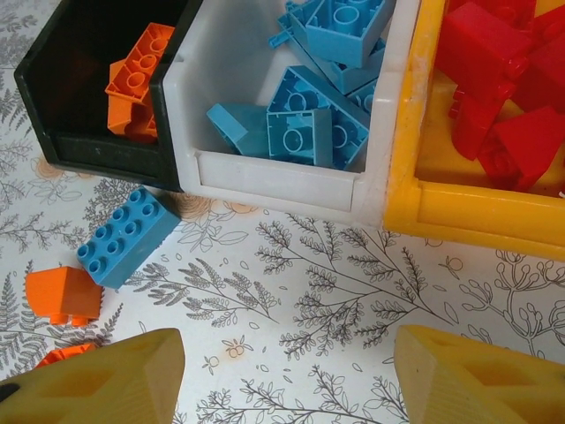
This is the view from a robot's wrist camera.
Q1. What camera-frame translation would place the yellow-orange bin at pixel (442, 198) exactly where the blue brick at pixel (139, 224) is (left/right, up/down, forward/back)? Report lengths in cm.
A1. Left: 16.6 centimetres, down: 1.5 centimetres, forward: 6.6 centimetres.

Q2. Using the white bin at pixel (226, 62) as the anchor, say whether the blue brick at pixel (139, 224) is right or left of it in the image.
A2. Left.

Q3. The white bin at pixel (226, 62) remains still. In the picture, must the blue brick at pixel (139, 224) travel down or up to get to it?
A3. Up.

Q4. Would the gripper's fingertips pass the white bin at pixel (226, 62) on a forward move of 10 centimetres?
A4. No.

